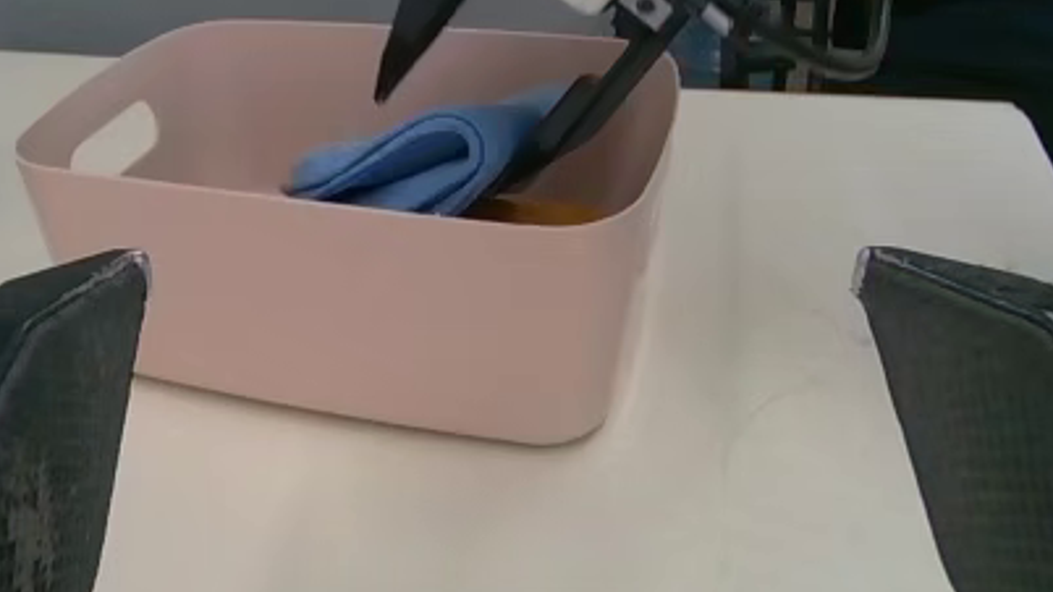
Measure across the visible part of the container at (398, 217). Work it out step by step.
Real span ≈ 21.7 cm
Endpoints: (18, 163), (649, 253)
Span in pixels = √((649 − 18)² + (253 − 163)²) = 637 px
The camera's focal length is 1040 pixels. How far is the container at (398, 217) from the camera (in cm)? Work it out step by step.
Depth = focal length × real span / span in pixels = 1040 × 21.7 / 637 = 35.4 cm
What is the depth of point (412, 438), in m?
0.362
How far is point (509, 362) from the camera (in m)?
0.332
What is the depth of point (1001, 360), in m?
0.076
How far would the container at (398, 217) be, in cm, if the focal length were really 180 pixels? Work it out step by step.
Depth = focal length × real span / span in pixels = 180 × 21.7 / 637 = 6.1 cm
